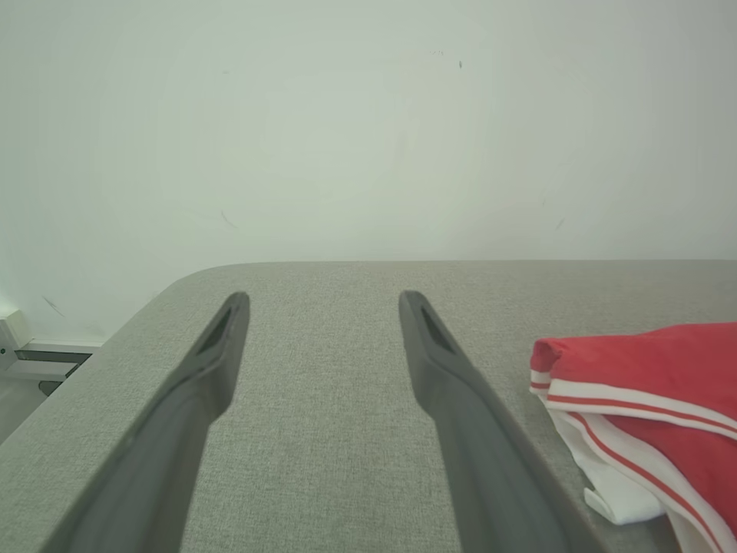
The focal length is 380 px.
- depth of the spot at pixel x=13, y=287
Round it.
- about 30 in
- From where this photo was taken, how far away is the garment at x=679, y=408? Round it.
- about 9 in
